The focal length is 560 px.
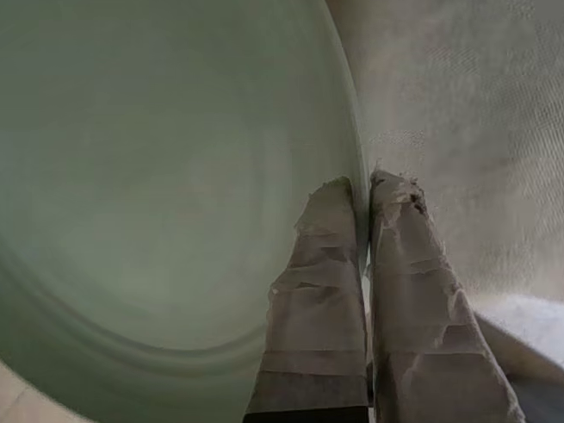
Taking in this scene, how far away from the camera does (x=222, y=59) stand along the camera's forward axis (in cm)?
16.5

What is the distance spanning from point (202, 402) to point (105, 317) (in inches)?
2.17

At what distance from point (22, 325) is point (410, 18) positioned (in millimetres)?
182

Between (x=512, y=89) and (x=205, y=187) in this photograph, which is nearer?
(x=512, y=89)

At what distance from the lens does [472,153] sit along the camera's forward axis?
0.149 meters

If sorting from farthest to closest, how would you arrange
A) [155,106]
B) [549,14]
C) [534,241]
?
[155,106] → [534,241] → [549,14]

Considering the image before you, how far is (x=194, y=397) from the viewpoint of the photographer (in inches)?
7.96

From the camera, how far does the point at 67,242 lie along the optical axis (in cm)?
22.4

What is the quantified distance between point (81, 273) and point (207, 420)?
7.9cm

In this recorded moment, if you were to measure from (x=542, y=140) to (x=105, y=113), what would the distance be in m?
0.144

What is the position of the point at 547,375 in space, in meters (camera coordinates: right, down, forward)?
(0.302, 0.186, 0.605)

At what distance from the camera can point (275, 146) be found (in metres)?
0.167

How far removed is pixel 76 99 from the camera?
202mm

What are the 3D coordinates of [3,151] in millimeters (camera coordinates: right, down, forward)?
(-106, -23, 217)

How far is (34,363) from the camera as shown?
0.702 feet

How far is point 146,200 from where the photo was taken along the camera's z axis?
0.206 meters

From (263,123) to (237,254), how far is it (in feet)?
0.165

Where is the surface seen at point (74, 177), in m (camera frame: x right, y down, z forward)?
(-0.079, -0.013, 0.216)

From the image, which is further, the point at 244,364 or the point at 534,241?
the point at 244,364

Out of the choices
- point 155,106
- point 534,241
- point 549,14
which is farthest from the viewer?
point 155,106

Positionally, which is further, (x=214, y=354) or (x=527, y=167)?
(x=214, y=354)

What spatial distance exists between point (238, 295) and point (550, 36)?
12.8cm

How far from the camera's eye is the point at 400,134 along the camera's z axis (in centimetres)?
15.5
